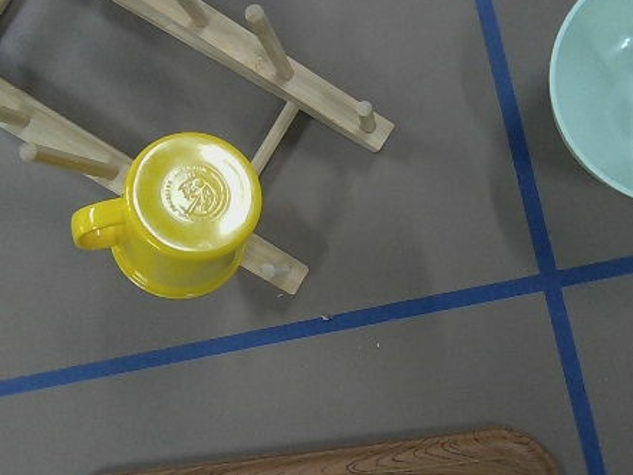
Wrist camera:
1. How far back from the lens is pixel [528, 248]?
40.2 centimetres.
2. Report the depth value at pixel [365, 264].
41.6 centimetres.
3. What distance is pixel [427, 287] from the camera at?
41.0 centimetres.
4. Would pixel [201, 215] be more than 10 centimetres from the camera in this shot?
Yes.
